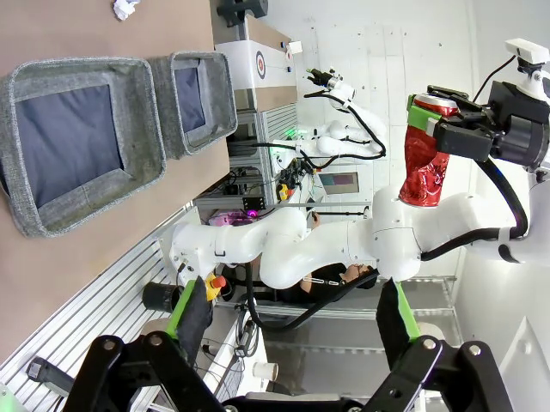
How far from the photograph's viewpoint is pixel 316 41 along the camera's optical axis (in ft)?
8.251

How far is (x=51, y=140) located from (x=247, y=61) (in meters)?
1.288

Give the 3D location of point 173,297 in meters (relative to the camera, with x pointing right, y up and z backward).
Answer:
(-0.241, -0.212, -0.735)

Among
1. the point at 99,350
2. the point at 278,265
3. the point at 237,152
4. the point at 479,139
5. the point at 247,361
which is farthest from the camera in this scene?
the point at 237,152

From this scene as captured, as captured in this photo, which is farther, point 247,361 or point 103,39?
point 247,361

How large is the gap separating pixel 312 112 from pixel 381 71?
751mm

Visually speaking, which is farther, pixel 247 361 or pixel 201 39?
pixel 247 361

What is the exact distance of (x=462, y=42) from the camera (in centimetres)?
217.9

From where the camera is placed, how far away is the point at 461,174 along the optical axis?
2641mm

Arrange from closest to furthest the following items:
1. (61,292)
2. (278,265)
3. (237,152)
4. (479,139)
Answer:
1. (479,139)
2. (61,292)
3. (278,265)
4. (237,152)

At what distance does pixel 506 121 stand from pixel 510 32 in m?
2.496

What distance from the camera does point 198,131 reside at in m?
0.774

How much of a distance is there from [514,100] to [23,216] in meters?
0.616

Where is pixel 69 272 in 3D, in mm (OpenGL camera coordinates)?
(-333, -100, -439)

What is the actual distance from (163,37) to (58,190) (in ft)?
1.484

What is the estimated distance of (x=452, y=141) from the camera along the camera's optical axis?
27.6 centimetres

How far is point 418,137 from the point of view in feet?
1.058

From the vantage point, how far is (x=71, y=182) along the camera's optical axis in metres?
0.449

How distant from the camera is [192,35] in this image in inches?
29.76

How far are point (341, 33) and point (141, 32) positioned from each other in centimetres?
241.4

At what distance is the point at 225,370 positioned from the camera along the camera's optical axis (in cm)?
93.4

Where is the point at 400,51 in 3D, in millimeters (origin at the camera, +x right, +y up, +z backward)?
(1171, 1450, -2371)

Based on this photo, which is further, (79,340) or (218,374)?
(218,374)
